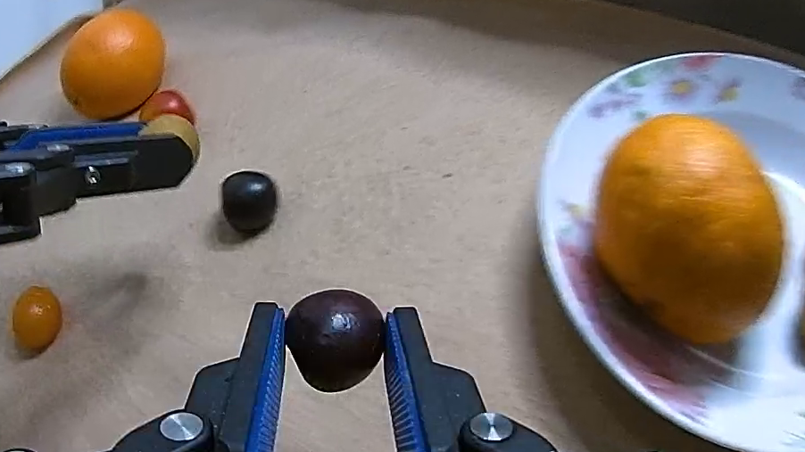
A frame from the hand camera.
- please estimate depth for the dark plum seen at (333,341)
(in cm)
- Roughly 11.5 cm.
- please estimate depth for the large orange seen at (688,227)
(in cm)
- Roughly 11.9 cm.
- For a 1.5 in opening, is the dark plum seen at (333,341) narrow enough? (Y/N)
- Y
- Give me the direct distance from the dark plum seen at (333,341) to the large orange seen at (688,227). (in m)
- roughly 0.094 m
